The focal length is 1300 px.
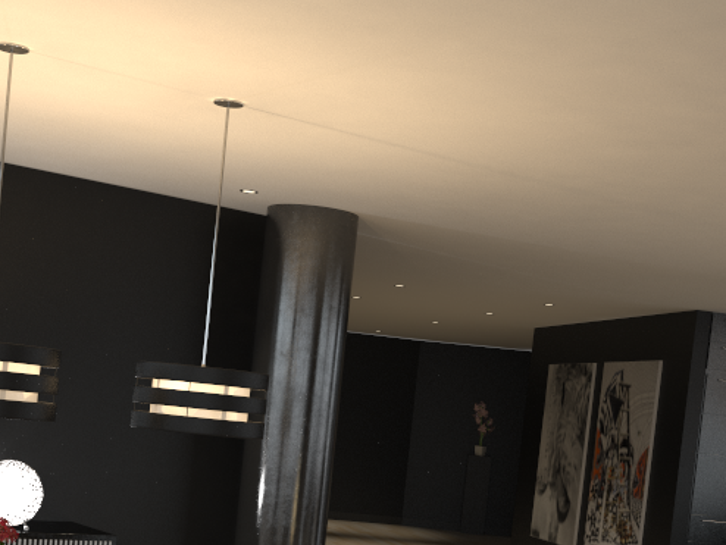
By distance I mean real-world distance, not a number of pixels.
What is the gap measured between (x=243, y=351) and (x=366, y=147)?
2544mm

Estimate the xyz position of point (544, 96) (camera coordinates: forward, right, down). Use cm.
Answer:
(476, 64, -61)

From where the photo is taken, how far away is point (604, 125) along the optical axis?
5093 mm

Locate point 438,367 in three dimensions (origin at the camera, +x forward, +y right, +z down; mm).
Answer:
(19073, 1109, 1400)

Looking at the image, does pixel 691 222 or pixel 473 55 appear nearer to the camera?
pixel 473 55

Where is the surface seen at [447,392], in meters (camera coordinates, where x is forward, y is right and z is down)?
(19.02, 1.24, 1.76)

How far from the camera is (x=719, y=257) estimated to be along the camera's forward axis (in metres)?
8.14

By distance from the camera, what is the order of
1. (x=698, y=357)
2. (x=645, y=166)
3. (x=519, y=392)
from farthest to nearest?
1. (x=519, y=392)
2. (x=698, y=357)
3. (x=645, y=166)

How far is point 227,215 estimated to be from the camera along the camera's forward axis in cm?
809

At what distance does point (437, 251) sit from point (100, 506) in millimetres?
3053

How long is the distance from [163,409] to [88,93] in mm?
1341

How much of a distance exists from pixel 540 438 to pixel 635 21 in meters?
10.7

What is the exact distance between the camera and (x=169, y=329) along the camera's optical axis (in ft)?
25.7

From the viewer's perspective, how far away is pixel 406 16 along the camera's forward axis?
401 cm

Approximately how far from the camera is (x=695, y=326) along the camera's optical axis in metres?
11.2

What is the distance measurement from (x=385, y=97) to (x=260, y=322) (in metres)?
2.99

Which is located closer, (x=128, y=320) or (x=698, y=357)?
(x=128, y=320)

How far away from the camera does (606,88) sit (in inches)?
180

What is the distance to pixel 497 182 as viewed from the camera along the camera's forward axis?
6446 mm

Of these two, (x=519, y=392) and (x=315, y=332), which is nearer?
(x=315, y=332)

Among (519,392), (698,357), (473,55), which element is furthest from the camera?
(519,392)

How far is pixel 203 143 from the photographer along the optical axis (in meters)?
6.20

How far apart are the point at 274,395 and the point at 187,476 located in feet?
2.64
